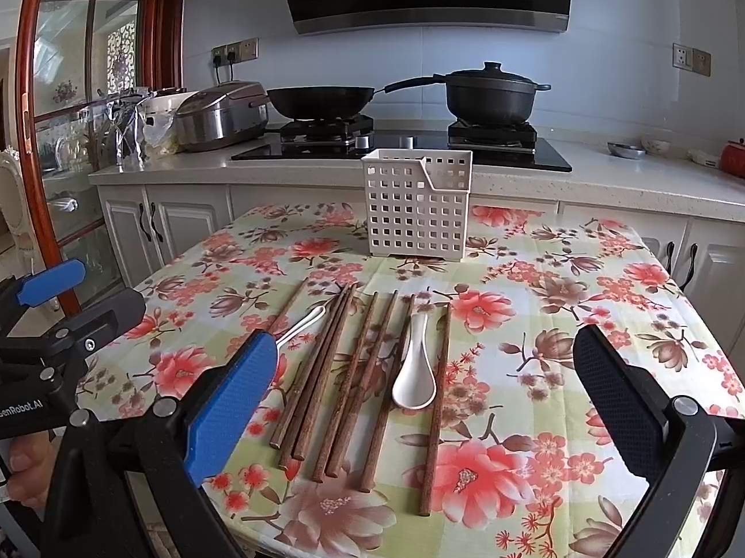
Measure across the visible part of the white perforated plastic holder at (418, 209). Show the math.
Physical size ≈ 14.5 cm
Opposite edges: (365, 202), (469, 206)
Size in pixels = √((469 - 365)² + (206 - 202)²) = 104 px
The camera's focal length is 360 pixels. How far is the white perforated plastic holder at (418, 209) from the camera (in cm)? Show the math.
Distance from the camera = focal length · physical size / size in pixels = 360 · 14.5 / 104 = 50.2 cm
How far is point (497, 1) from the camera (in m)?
0.882
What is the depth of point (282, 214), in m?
0.692
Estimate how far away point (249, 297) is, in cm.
41.6
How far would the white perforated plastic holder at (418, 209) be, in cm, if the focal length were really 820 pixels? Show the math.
Distance from the camera = focal length · physical size / size in pixels = 820 · 14.5 / 104 = 114.3 cm
